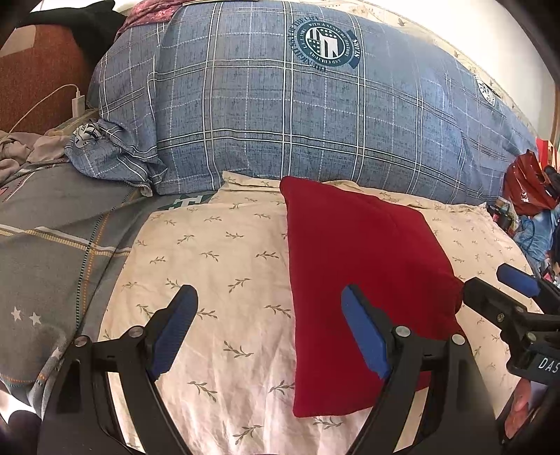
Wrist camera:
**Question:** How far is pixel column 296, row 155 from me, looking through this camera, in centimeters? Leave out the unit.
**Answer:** 38.5

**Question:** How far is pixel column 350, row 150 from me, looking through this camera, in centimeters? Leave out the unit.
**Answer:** 38.5

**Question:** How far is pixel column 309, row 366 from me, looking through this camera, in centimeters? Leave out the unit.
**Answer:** 12.8

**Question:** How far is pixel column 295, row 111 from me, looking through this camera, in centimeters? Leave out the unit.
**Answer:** 35.7

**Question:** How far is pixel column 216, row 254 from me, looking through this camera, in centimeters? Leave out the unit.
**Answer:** 25.3

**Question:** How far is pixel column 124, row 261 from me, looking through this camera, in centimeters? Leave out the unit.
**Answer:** 25.3

